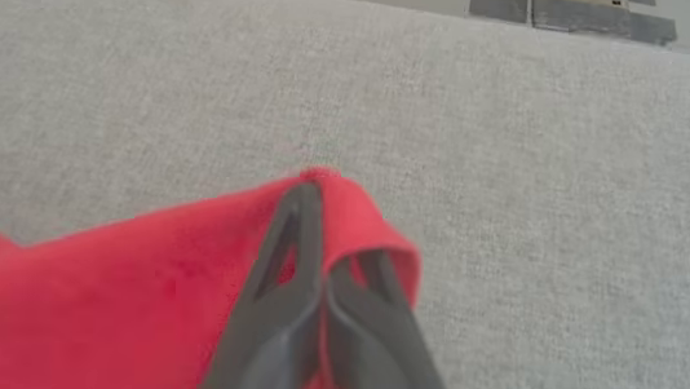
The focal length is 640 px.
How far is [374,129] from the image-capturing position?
0.259 metres

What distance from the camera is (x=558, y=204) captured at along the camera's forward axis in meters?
0.243

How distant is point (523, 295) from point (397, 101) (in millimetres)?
93

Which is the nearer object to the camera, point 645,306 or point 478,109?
point 645,306

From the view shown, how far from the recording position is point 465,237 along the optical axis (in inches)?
9.21

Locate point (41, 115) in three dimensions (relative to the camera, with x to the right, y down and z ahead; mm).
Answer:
(-124, -32, 253)

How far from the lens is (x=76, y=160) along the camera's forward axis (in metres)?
0.242

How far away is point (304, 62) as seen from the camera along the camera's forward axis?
27.7cm

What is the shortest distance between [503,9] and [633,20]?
0.519ft

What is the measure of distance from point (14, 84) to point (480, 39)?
0.678 ft

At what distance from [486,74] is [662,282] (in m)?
0.107

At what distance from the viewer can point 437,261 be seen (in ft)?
0.748

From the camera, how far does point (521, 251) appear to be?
232mm

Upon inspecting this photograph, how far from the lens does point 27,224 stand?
22.6 centimetres

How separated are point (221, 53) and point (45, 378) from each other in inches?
6.28

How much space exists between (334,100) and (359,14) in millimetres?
57

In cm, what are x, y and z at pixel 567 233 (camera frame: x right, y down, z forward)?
(8.0, 1.3, 23.7)

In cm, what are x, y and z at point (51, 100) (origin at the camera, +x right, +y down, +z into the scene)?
(-12.3, -3.9, 25.8)

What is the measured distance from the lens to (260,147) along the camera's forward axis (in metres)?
0.250
